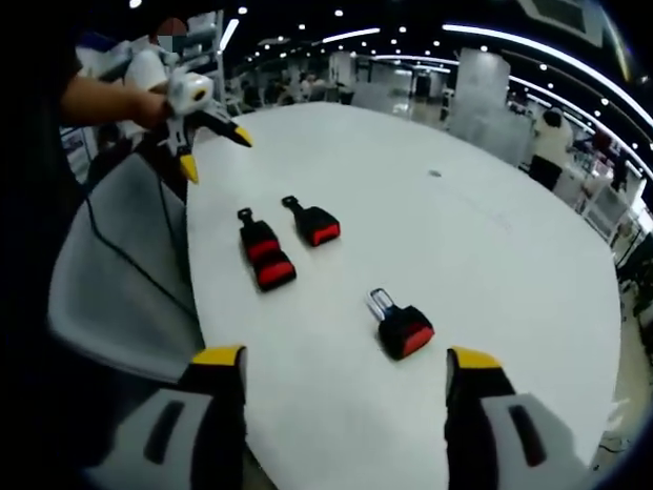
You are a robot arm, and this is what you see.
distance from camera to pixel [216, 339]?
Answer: About 8.9 inches.
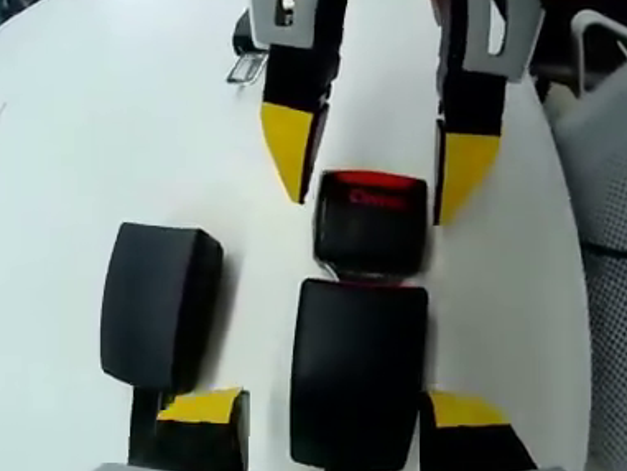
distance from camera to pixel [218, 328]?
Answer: About 6.2 inches.
